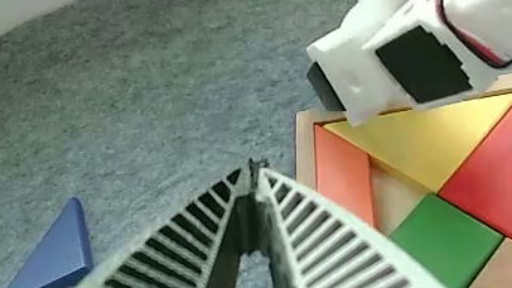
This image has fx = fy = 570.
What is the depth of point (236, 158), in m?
0.299
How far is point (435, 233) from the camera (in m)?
0.230
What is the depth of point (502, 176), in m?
0.240
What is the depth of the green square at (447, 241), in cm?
22.0
